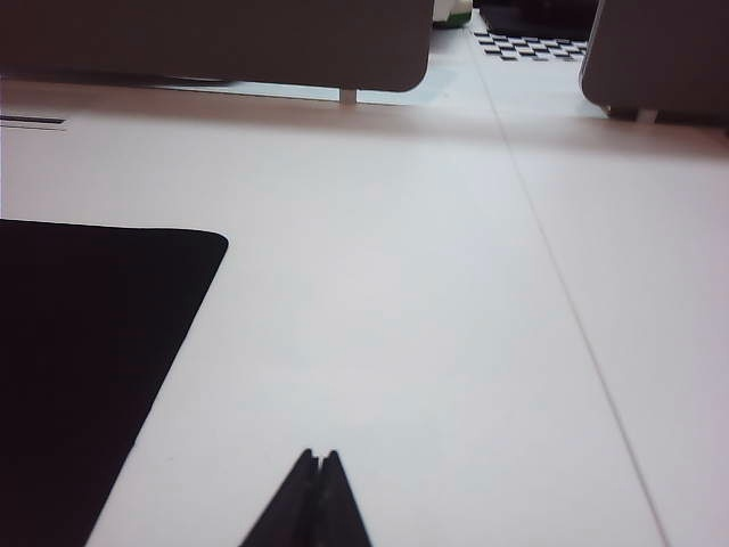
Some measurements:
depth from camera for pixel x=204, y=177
It's roughly 51.0 centimeters from the lens.
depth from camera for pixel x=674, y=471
It's roughly 27.6 centimeters from the lens.
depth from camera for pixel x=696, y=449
It's roughly 28.8 centimeters from the lens.
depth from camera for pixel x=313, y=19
It's roughly 62.7 centimeters from the lens.
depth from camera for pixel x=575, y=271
It's roughly 41.8 centimeters from the lens.
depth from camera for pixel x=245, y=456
It's roughly 26.9 centimeters from the lens.
